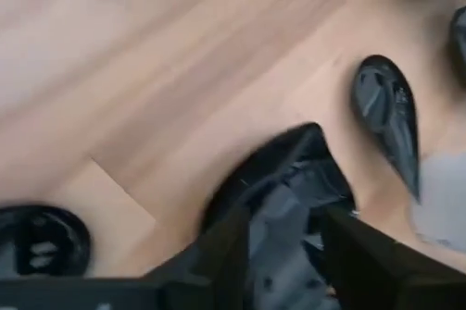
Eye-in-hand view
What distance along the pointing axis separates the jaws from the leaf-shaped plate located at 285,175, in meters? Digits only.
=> 0.034
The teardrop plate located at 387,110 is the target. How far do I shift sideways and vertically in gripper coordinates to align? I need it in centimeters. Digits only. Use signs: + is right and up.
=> +7.2, +2.5
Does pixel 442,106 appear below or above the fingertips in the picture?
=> above
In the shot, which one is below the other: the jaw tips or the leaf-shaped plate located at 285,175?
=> the jaw tips
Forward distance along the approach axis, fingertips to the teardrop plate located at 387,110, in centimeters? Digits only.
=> 9.7
